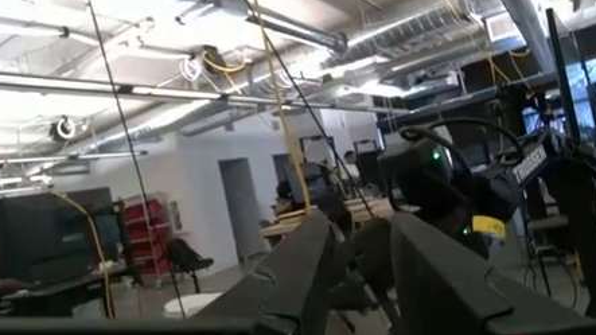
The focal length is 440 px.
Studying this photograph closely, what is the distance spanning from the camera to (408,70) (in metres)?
5.381

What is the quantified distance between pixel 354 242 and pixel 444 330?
371mm

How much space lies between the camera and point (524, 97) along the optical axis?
4.342 feet

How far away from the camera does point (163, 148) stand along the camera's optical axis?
218.05 inches

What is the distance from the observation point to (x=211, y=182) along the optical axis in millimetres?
5646

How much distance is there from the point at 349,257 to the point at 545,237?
95.3 centimetres

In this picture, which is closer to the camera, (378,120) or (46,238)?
(46,238)

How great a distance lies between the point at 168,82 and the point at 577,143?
4755 mm

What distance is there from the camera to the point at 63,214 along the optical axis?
2.614 meters

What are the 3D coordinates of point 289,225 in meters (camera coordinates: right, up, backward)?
(-0.047, -0.372, -2.845)

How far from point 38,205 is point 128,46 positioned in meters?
1.889

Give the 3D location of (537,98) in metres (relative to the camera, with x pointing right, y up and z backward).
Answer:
(0.772, 0.221, -1.346)

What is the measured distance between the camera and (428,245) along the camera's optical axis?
8.3 centimetres

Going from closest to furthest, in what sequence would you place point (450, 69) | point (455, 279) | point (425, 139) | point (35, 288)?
1. point (455, 279)
2. point (425, 139)
3. point (35, 288)
4. point (450, 69)

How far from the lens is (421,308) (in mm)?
83

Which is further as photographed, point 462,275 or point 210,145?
point 210,145

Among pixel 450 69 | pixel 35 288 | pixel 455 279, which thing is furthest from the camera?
pixel 450 69

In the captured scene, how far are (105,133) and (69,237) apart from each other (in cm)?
286.1

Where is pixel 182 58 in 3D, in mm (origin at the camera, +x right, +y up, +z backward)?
(-1213, 1153, -4654)

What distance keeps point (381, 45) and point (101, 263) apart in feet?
11.771

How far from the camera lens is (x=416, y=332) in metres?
0.087

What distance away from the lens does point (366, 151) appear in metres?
5.480

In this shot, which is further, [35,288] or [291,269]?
[35,288]
